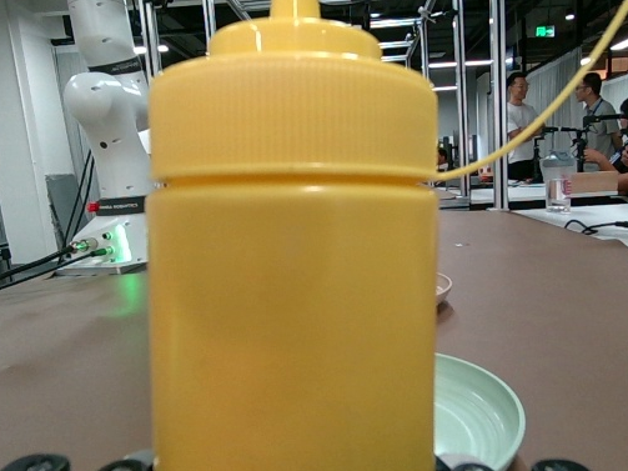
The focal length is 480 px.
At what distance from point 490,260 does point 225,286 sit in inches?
32.40

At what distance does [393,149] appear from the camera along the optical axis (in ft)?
0.270

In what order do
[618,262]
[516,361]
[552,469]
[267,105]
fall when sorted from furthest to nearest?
[618,262]
[516,361]
[552,469]
[267,105]

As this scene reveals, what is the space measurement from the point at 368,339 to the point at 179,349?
33 mm

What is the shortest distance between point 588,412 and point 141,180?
0.946 m

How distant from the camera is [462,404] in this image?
322 millimetres

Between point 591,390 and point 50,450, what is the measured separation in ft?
1.282

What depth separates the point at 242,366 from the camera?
79 mm

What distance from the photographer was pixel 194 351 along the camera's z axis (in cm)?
8.3

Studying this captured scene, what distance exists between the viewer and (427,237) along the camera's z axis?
8.8 centimetres

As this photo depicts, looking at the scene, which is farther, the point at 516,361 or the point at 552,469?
the point at 516,361

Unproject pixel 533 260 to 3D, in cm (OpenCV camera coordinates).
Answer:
(37.9, 4.3, 80.5)

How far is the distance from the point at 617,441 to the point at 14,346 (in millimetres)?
608

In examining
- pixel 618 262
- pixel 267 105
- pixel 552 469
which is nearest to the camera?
pixel 267 105

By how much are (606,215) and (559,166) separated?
0.910 feet

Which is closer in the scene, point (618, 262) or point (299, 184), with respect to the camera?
point (299, 184)

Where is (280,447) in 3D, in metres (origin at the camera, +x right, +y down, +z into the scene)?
(-0.005, 0.035, 0.078)

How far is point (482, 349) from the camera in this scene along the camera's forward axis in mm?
445

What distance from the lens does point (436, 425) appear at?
30.5 cm

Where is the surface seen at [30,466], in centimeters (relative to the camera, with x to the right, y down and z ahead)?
(-5.9, 4.8, 10.4)

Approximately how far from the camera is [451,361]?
36.1 cm

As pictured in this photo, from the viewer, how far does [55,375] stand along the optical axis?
0.475 meters

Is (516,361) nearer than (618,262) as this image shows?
Yes
